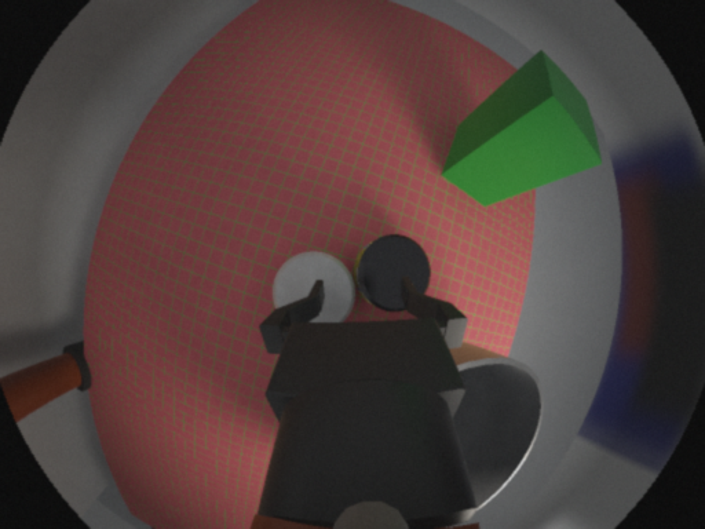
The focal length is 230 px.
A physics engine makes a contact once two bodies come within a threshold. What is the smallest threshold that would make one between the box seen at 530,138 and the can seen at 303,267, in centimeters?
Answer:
Approximately 19 centimetres
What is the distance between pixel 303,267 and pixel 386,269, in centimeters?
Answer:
Approximately 9 centimetres
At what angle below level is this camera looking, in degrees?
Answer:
Approximately 80°
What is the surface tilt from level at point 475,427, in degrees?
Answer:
Approximately 84°
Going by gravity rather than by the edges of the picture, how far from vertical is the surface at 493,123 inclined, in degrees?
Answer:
Approximately 0°
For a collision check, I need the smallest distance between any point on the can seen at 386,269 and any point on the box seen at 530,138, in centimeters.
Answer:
Approximately 12 centimetres
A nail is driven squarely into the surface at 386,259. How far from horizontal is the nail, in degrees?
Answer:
Approximately 90°
